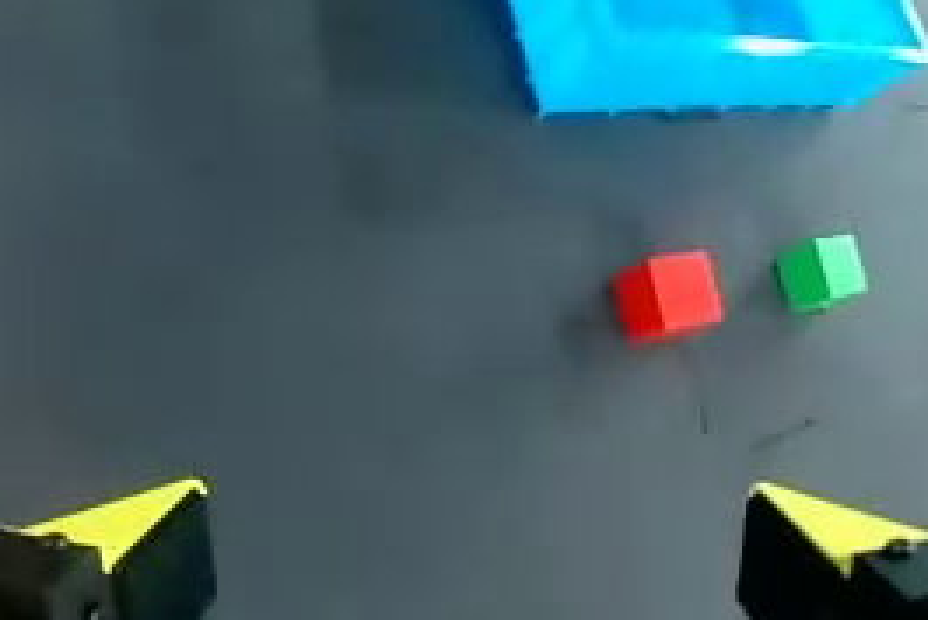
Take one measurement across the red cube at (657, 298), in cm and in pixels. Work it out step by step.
Actual size ~ 4.4 cm
Opposite edges: (614, 311), (715, 283)
Size in the image = sqrt((715 - 614)**2 + (311 - 283)**2) = 105 px
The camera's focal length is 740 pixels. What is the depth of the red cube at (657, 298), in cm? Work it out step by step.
Depth = focal length * actual size / size in the image = 740 * 4.4 / 105 = 31.0 cm
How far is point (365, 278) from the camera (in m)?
0.277
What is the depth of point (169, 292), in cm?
25.0
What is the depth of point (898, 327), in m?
0.363
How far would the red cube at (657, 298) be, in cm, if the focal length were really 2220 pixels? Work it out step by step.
Depth = focal length * actual size / size in the image = 2220 * 4.4 / 105 = 93.0 cm
